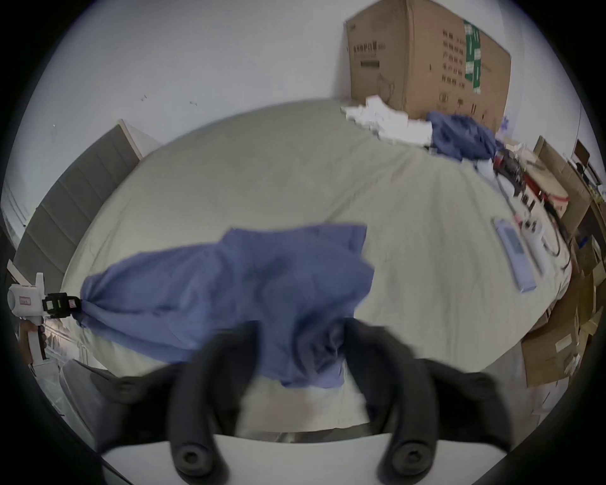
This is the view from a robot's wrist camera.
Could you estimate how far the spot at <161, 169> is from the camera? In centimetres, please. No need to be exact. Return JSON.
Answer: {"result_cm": 51}
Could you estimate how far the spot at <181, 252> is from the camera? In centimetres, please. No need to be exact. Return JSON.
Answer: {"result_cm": 23}
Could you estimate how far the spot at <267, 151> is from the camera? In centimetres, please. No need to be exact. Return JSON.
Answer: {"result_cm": 40}
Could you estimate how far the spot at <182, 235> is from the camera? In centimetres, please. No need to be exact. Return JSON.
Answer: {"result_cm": 27}
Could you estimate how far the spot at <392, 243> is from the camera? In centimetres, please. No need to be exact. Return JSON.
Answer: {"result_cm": 21}
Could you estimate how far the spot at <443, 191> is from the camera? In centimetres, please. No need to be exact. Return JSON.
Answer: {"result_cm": 26}
